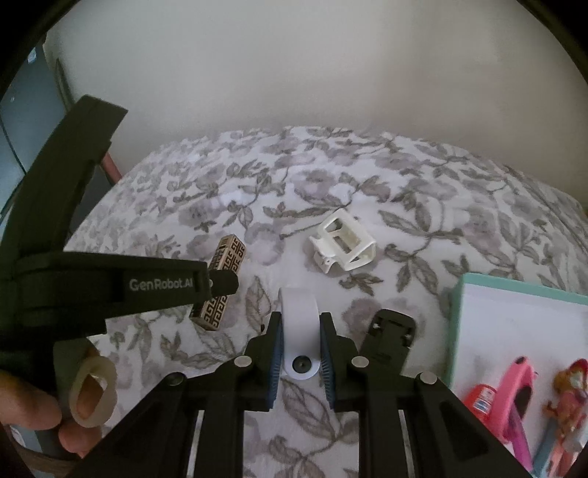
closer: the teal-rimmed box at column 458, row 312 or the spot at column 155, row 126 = The teal-rimmed box at column 458, row 312
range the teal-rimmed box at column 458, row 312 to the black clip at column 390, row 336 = 0.056 metres
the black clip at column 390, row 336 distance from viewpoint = 0.136 metres
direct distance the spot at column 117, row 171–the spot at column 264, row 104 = 1.303 metres
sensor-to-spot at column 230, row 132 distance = 0.494 metres
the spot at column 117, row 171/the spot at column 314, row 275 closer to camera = The spot at column 314, row 275
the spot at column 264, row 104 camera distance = 0.438 metres
